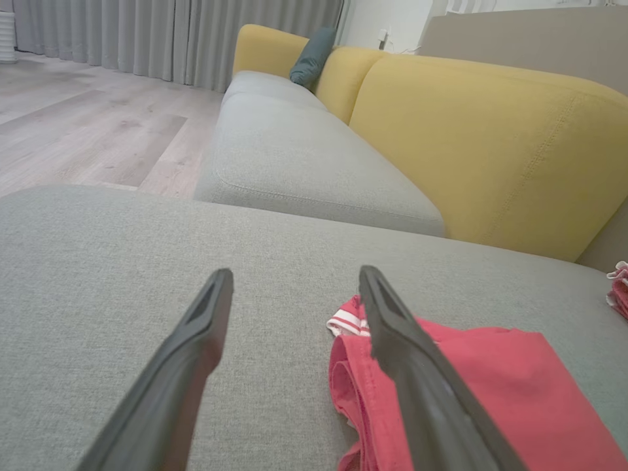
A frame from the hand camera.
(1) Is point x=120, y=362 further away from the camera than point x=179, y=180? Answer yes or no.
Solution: no
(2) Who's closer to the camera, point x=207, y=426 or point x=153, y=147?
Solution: point x=207, y=426
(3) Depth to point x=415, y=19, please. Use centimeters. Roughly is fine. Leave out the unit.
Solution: 184
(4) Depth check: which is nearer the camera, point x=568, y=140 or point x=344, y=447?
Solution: point x=344, y=447
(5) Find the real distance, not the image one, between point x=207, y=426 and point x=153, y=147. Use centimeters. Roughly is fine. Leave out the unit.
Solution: 168
